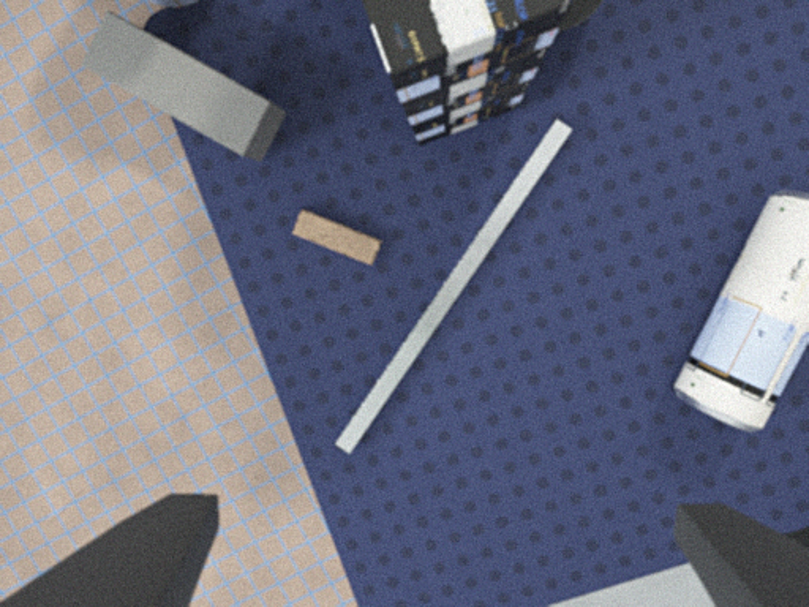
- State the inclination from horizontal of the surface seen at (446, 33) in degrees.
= 0
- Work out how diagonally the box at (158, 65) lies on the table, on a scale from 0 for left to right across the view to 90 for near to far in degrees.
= 29
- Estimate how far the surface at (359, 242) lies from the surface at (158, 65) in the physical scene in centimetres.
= 15
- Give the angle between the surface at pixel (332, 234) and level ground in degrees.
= 1
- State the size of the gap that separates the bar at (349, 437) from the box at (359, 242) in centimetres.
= 4
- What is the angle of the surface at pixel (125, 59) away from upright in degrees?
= 90
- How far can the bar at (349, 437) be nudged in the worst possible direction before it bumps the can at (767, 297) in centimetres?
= 12
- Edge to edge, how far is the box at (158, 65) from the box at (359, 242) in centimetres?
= 4
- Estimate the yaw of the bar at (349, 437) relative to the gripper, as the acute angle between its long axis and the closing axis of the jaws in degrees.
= 58
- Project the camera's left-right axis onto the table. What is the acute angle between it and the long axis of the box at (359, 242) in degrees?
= 22
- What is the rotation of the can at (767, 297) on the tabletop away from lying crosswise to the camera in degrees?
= 66
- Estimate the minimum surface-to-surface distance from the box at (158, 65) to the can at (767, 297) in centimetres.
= 29
